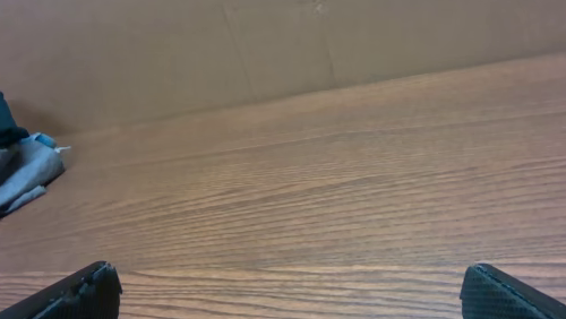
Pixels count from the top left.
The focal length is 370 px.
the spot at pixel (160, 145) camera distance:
620 mm.
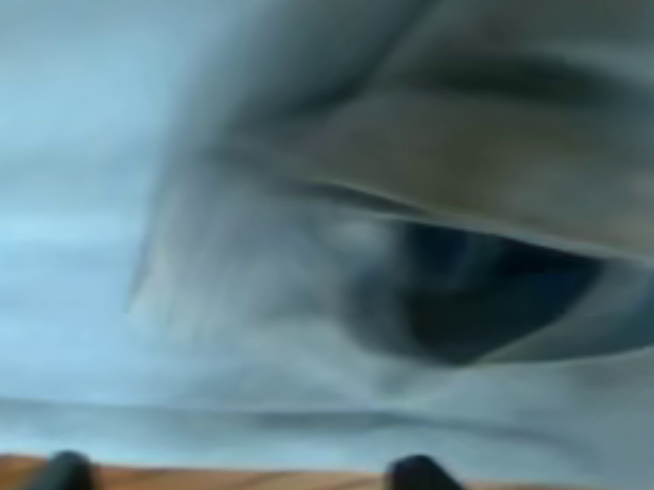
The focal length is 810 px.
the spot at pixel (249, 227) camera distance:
171 mm.
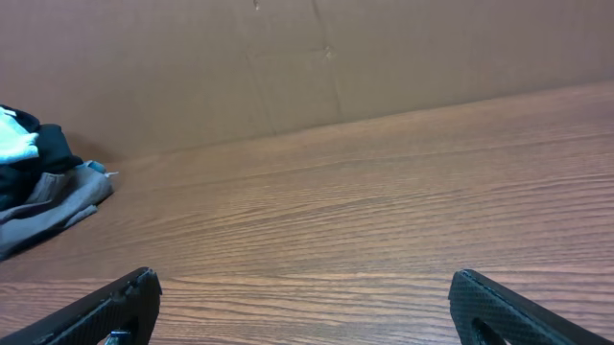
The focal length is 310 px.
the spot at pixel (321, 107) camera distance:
624 mm.
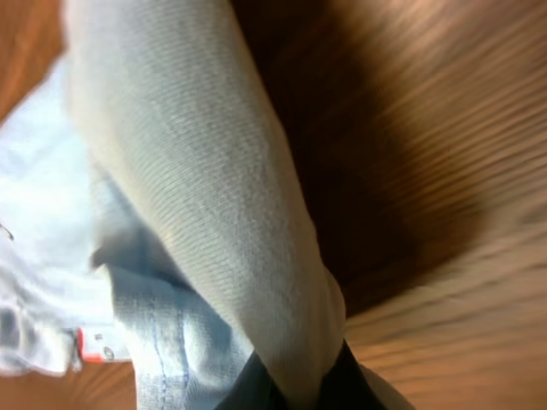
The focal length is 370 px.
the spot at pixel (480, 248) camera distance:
123 mm.
